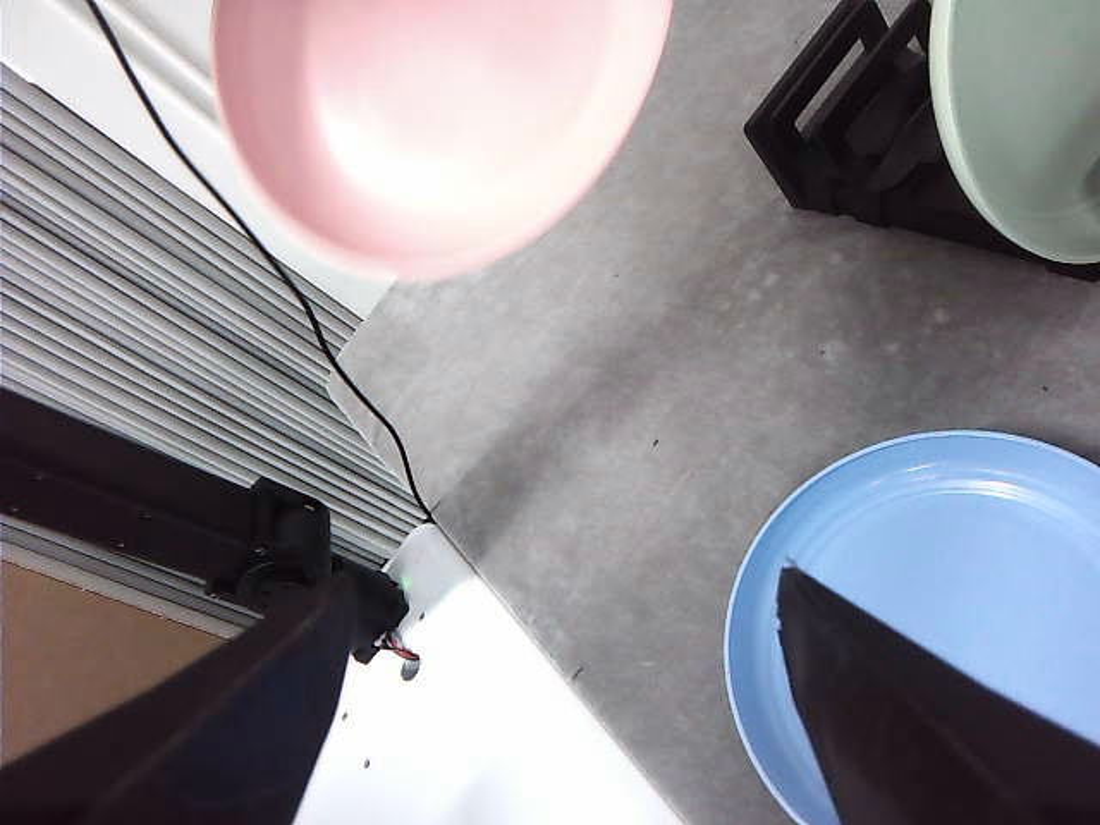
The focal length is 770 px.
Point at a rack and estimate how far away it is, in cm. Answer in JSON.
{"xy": [860, 121], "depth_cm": 50.0}
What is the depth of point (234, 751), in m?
0.087
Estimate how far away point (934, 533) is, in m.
0.374
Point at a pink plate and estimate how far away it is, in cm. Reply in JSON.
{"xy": [432, 121], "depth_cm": 32.1}
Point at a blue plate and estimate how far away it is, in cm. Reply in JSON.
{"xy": [928, 602], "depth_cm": 36.1}
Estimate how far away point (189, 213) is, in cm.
137.1
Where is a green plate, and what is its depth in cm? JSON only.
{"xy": [1023, 121], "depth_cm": 34.6}
